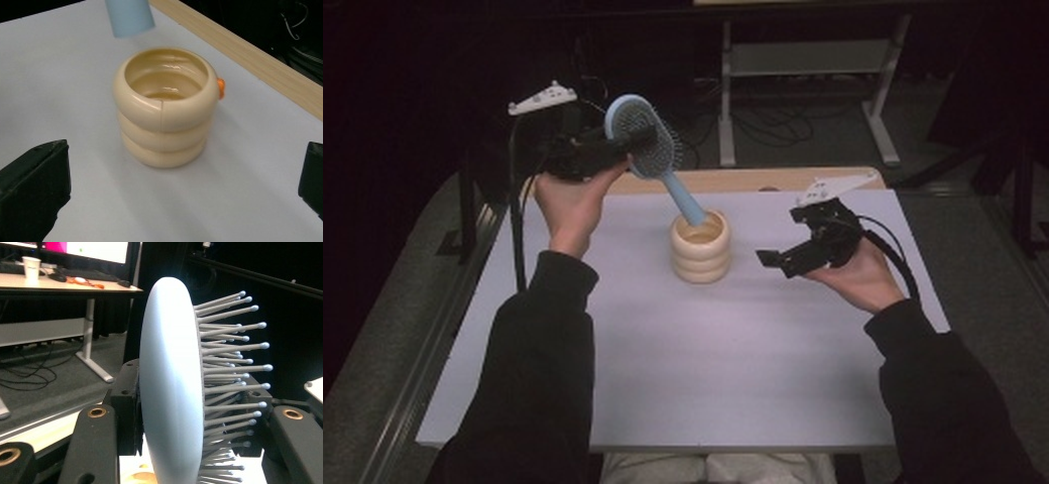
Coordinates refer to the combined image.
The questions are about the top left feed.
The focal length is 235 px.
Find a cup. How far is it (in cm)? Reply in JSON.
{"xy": [165, 106], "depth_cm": 19.3}
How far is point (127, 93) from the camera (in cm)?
19.9
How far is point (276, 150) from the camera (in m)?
0.28
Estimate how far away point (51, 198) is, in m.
0.08
